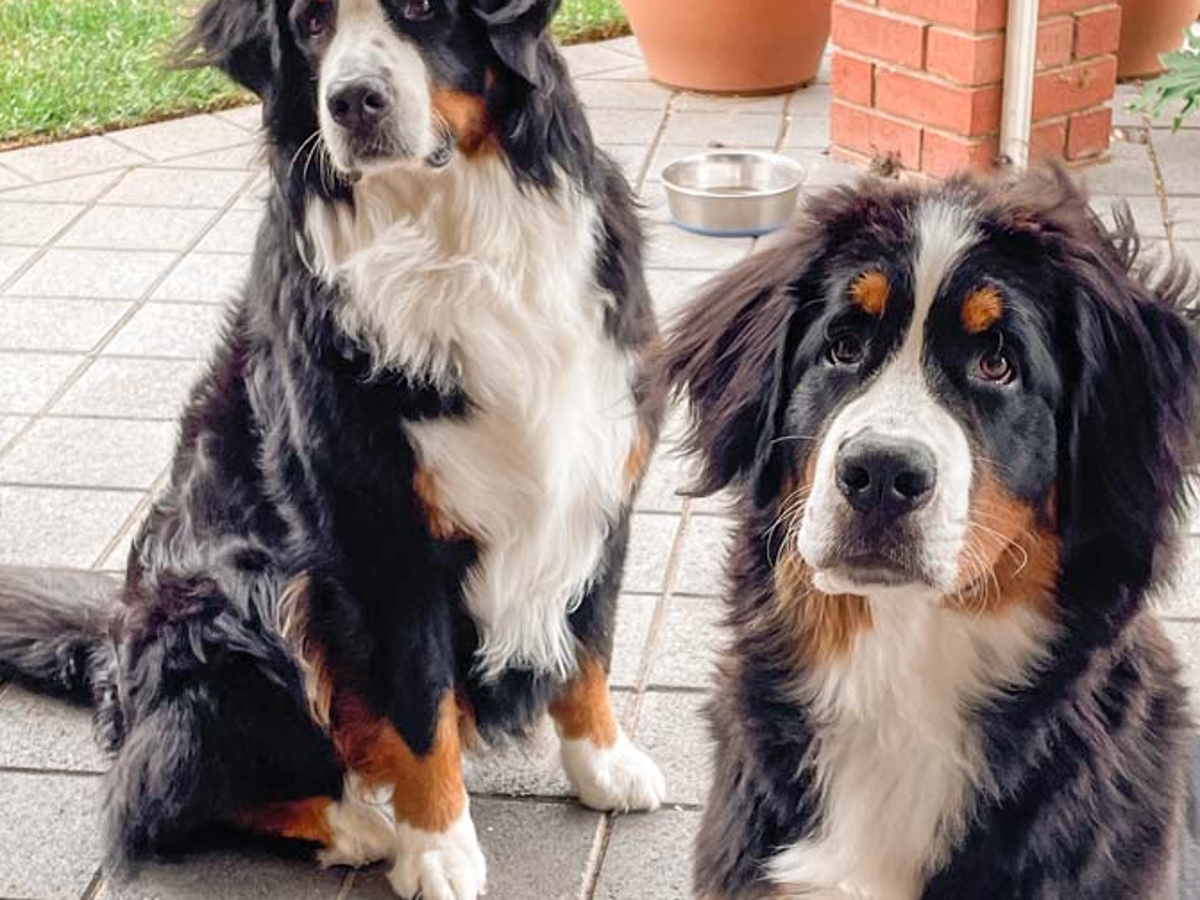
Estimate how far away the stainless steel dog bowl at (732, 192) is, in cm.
451.6
